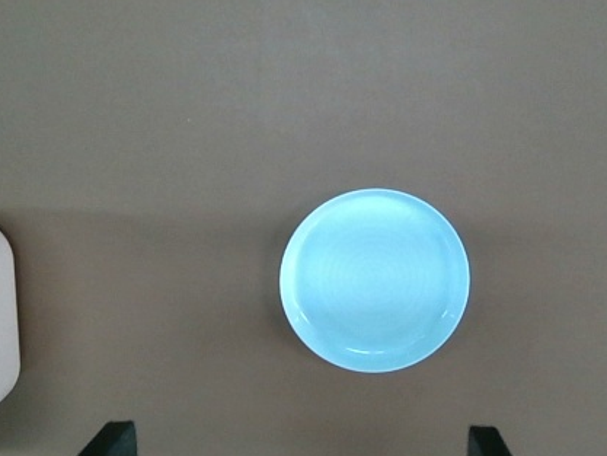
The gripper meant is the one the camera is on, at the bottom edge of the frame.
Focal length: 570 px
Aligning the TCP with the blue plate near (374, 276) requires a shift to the right.
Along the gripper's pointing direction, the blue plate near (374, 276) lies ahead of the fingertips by 40 centimeters.
